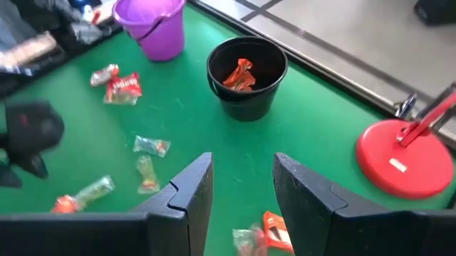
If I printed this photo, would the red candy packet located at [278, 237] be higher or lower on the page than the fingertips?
In the photo, the red candy packet located at [278, 237] appears lower than the fingertips.
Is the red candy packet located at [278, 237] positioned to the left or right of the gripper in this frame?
The red candy packet located at [278, 237] lies to the gripper's right.
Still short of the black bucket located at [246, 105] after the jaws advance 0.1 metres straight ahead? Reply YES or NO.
YES
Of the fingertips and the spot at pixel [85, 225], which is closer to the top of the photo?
The fingertips are closer to the top edge than the spot at pixel [85, 225].
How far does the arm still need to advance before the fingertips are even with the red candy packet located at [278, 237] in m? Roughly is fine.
The gripper's remaining advance to be level with the red candy packet located at [278, 237] is 0.18 metres.
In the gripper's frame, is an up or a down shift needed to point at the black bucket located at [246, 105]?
For pointing at the black bucket located at [246, 105], the required vertical shift in the gripper's frame is down.
